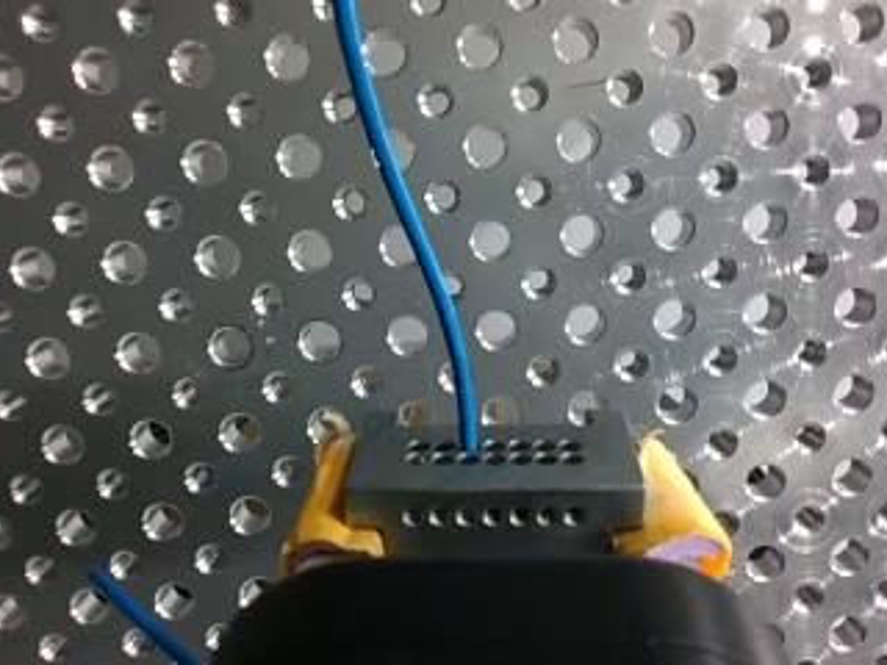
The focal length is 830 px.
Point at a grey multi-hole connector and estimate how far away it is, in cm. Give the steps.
Pixel: (536, 497)
Edges: (347, 486), (641, 482)
Size in the image = √((641 - 347)² + (486 - 482)²) = 294 px
True size ≈ 4.1 cm
Depth = focal length × true size / size in the image = 830 × 4.1 / 294 = 11.6 cm
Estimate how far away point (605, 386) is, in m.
0.191
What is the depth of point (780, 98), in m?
0.179
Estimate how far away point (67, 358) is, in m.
0.187
